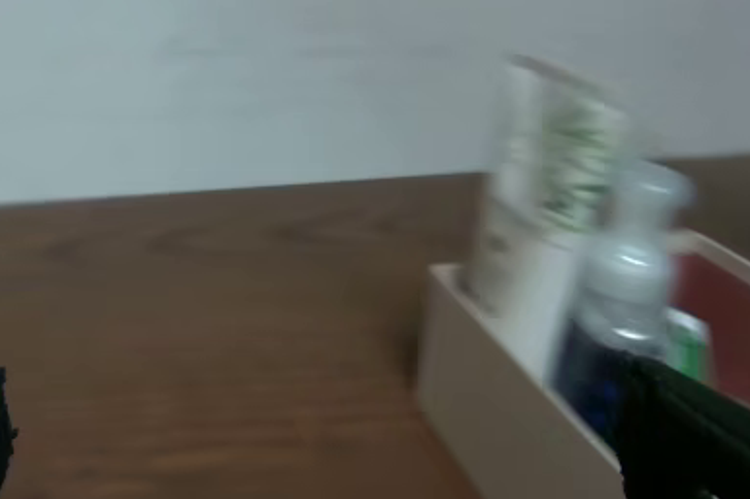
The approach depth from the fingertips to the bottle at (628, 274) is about 17.6 centimeters.
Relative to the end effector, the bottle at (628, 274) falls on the right.
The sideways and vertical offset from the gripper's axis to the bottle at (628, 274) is 15.6 centimeters to the right and 10.3 centimeters down.
